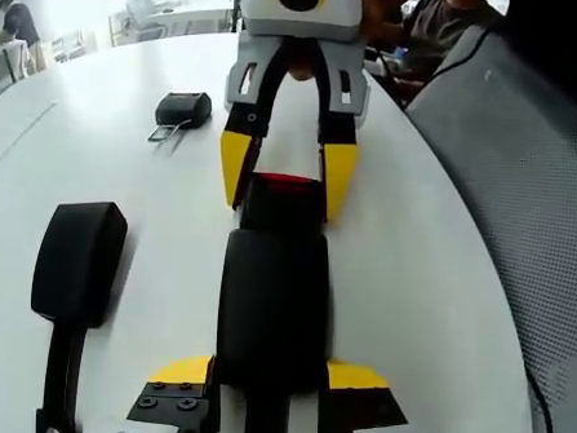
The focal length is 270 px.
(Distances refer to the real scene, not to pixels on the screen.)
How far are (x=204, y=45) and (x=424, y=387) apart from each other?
0.687 metres

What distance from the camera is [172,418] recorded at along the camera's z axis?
0.190 feet

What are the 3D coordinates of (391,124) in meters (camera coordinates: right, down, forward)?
(0.133, -0.118, 0.320)

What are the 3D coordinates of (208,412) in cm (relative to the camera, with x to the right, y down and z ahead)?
(-2.3, 5.9, 6.4)

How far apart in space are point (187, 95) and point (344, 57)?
0.550 feet

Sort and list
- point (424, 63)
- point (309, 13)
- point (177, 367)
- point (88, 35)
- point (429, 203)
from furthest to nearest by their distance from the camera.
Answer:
point (88, 35) → point (424, 63) → point (429, 203) → point (309, 13) → point (177, 367)

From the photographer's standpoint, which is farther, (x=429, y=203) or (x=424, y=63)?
(x=424, y=63)

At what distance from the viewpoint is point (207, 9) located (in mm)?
1638

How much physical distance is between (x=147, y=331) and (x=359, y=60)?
0.729 ft

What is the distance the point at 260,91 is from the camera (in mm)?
172

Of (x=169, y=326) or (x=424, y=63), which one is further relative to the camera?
(x=424, y=63)

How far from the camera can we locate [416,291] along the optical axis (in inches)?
6.54

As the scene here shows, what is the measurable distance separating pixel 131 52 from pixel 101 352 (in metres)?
0.704

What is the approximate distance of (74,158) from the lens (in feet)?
0.726

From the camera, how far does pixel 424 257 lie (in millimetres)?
186

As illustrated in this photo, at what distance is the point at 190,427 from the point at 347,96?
196mm

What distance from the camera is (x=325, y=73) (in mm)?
173

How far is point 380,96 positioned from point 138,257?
1.300 feet

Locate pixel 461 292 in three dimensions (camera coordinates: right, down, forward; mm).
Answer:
(130, 54, 168)

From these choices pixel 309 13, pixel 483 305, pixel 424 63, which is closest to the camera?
pixel 309 13

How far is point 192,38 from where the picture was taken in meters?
0.591

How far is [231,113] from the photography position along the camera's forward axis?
0.565 ft

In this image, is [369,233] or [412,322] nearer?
[412,322]
